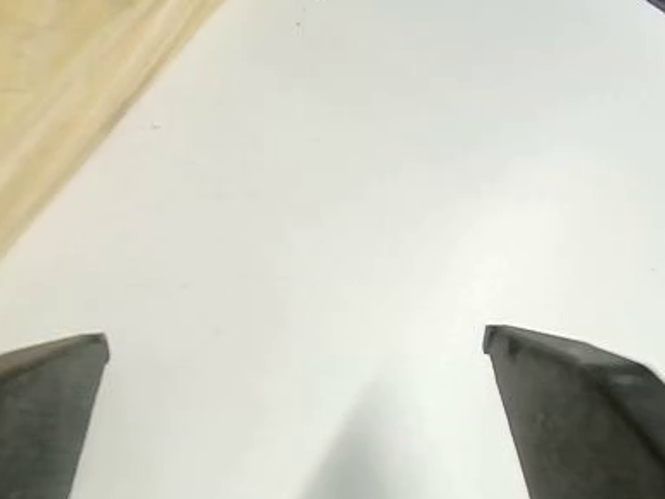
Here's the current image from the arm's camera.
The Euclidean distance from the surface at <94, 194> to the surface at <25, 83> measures 2.8 centimeters.
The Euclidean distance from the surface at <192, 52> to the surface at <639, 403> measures 16.2 centimeters.
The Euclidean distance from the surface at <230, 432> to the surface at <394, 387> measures 4.2 centimeters.
